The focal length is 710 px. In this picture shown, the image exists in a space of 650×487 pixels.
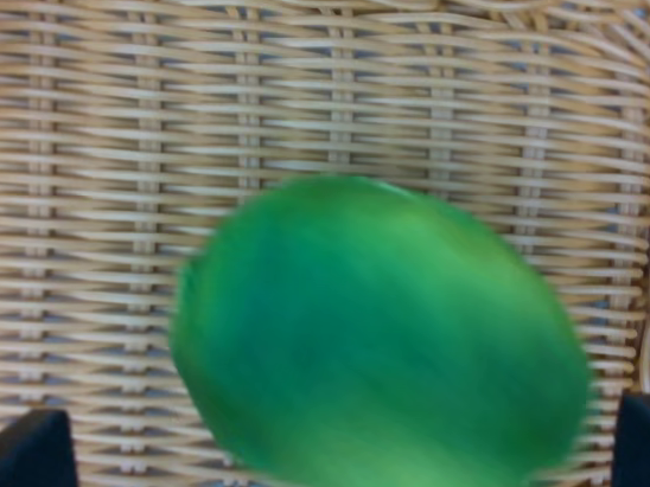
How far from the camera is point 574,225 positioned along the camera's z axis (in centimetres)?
20.2

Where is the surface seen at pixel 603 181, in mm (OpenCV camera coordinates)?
(78, -17, 202)

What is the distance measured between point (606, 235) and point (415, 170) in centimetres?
5.8

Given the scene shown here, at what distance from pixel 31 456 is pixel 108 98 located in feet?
0.351

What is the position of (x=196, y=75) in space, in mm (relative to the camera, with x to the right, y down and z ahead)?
(-33, -43, 186)

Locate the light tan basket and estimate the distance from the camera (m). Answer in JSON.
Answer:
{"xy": [120, 145], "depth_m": 0.186}

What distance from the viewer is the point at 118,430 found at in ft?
0.631

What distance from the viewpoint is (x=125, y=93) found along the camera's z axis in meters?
0.184

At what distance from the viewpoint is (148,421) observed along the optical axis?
19.3cm

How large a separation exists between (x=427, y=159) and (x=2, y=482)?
134 mm

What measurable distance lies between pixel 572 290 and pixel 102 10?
0.146 metres

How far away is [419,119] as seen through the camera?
194 millimetres

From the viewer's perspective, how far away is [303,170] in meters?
0.191

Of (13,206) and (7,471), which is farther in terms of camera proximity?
(13,206)

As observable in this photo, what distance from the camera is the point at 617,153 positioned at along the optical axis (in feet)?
0.666

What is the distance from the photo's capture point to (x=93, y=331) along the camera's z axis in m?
0.189

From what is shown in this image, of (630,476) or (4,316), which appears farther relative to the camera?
(4,316)

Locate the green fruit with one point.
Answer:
[380,347]
